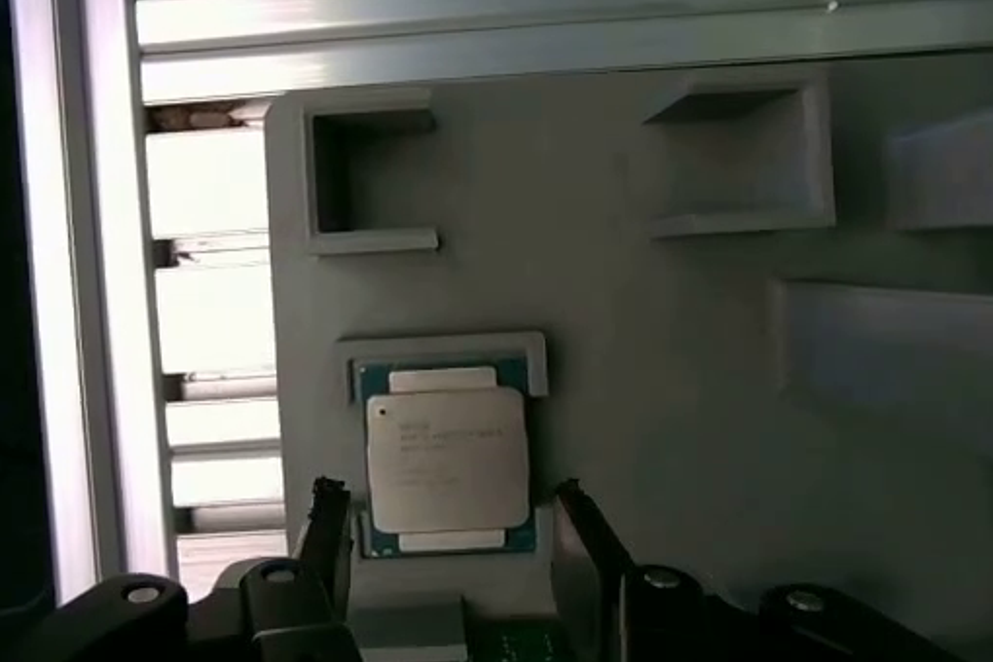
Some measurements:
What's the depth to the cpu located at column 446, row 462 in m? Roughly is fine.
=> Roughly 0.21 m
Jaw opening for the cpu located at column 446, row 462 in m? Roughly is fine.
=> Roughly 0.04 m
